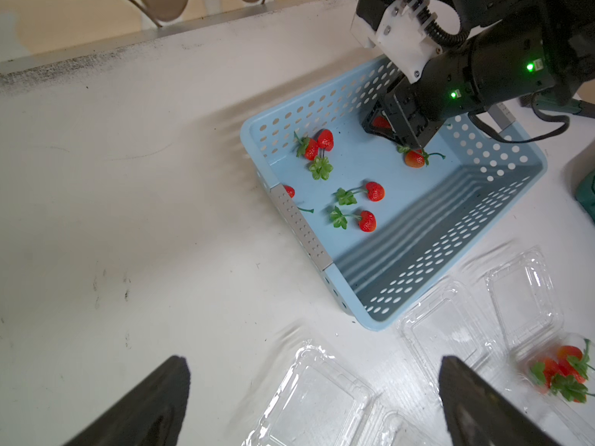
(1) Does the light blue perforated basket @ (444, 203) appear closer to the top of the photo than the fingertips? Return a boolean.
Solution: True.
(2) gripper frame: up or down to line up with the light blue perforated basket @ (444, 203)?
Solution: Shift down.
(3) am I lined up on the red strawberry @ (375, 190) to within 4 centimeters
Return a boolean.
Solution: false
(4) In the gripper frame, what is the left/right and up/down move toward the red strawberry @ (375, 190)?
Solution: Move the gripper 77 millimeters to the right and 24 millimeters down.
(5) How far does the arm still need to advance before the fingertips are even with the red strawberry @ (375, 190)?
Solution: About 243 millimeters, forward only.
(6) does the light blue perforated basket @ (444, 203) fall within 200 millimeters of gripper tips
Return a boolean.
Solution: false
